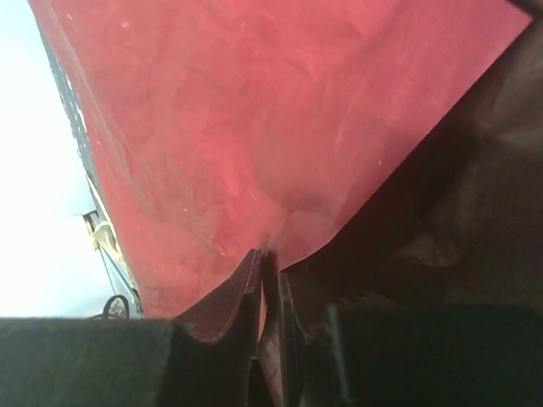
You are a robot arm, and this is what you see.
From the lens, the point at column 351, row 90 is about 10.0 centimeters away.
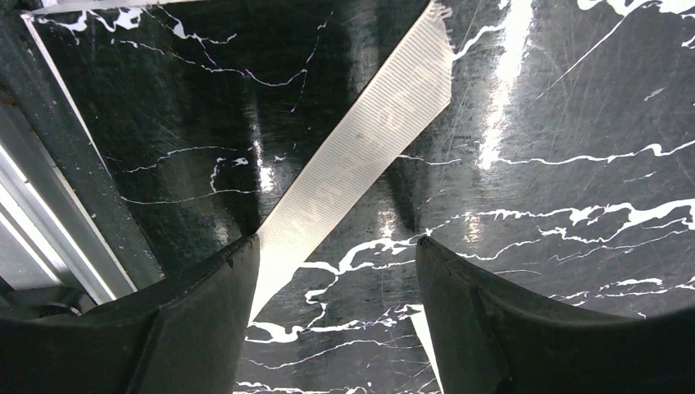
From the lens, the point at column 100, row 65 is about 10.2 centimeters away.
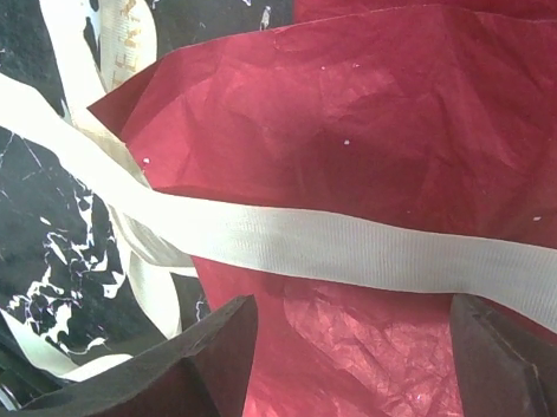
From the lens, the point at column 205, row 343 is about 10.3 centimeters away.
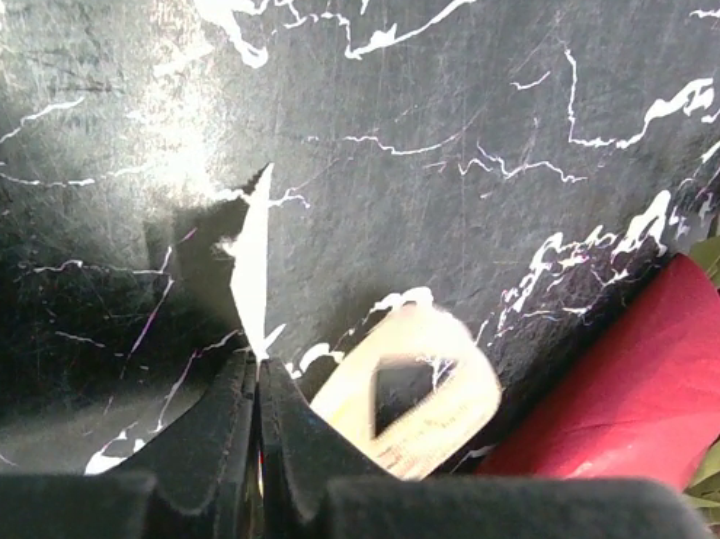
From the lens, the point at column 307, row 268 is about 14.9 centimeters away.
